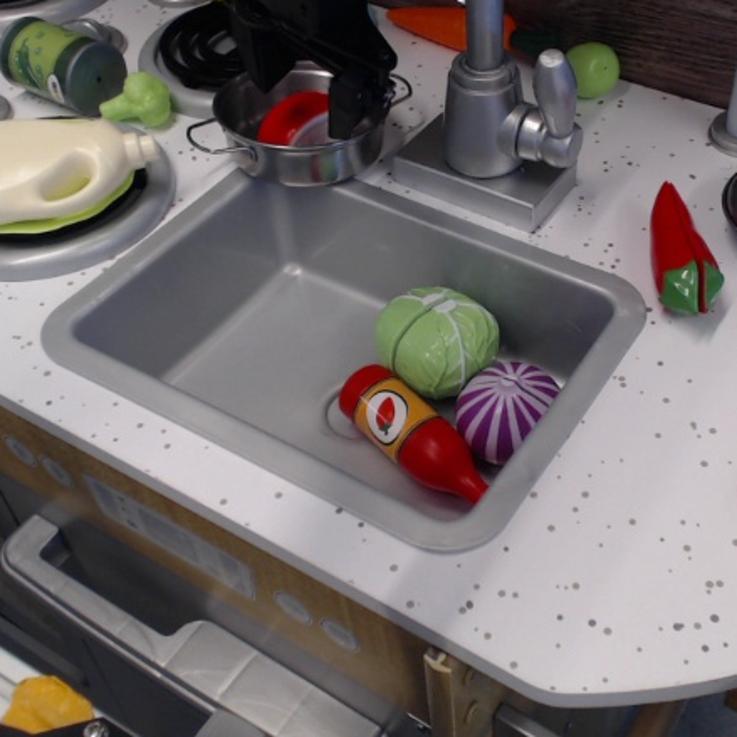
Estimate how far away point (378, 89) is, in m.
0.50
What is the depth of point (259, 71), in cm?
53.3
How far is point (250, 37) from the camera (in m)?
0.51
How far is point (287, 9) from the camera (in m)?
0.48
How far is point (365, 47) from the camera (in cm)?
48.3
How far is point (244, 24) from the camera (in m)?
0.50
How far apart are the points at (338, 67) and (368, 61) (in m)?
0.03
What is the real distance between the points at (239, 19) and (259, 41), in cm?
1.7
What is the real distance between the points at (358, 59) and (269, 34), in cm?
6.4
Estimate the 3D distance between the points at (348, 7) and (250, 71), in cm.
7.5
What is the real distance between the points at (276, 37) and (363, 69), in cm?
5.6
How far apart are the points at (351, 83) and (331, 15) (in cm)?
3.2
